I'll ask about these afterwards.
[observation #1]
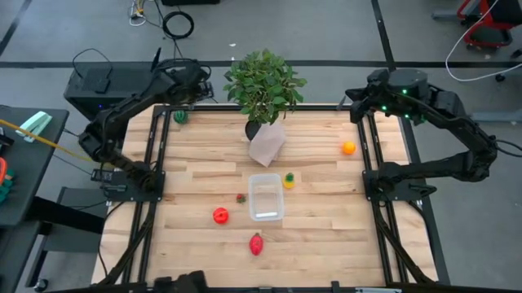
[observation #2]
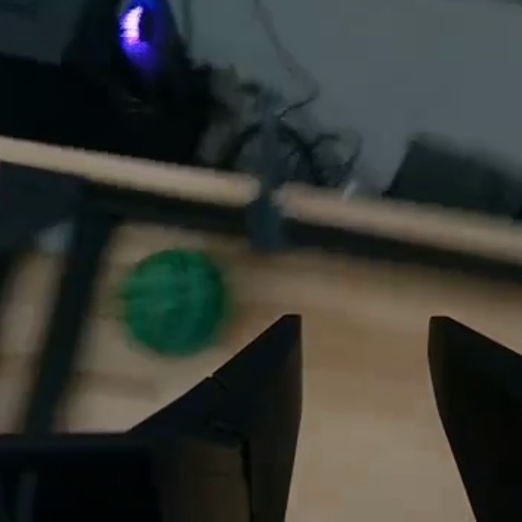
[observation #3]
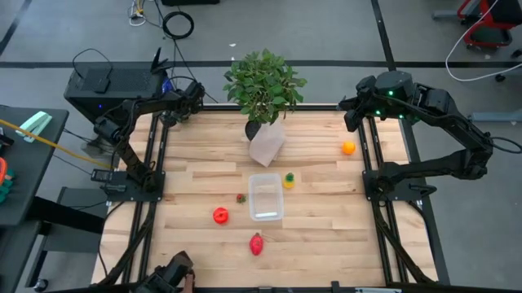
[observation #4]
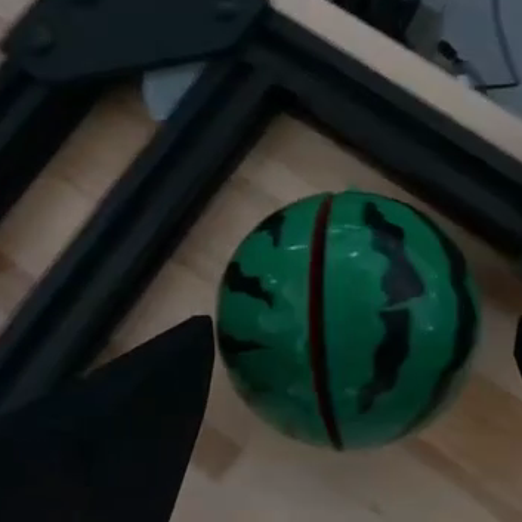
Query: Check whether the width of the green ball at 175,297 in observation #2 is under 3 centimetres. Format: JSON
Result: {"estimate": false}
